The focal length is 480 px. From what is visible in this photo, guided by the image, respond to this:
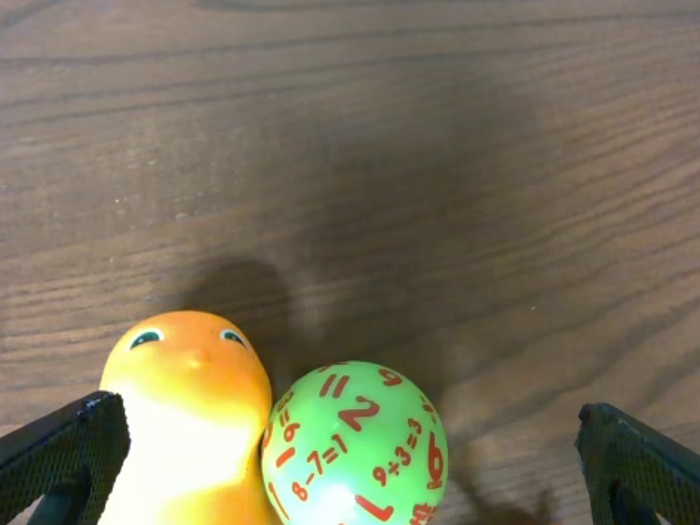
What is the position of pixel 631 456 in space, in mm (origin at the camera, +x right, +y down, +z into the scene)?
(47, 32, 79)

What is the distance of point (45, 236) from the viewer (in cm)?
23.0

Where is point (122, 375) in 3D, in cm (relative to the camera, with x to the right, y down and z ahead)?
(-7.4, 3.7, 15.5)

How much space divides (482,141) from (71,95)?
0.700ft

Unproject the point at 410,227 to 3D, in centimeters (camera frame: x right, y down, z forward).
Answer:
(2.9, -1.7, 23.0)

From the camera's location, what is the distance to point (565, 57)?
9.93 inches

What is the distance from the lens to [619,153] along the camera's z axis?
0.783 ft

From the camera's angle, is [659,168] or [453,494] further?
[659,168]

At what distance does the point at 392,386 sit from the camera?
6.41 inches

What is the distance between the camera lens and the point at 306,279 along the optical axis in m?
0.22

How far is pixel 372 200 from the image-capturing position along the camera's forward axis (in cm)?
23.4

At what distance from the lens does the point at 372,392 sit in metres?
0.16

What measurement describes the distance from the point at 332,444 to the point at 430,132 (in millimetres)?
161

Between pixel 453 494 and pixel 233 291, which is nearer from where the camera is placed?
pixel 453 494

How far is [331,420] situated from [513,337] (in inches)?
4.15

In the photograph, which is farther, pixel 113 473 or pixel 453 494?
pixel 453 494

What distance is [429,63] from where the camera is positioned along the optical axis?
0.826ft

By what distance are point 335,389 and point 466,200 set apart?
0.12 metres

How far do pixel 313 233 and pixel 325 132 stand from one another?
2.11 inches

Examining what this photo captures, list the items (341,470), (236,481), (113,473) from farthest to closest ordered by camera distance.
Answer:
(236,481) > (341,470) > (113,473)

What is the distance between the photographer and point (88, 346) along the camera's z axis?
0.715 feet

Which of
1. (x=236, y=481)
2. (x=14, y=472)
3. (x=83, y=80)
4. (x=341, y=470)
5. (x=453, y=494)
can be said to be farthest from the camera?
(x=83, y=80)

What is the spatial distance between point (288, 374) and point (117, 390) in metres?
0.08
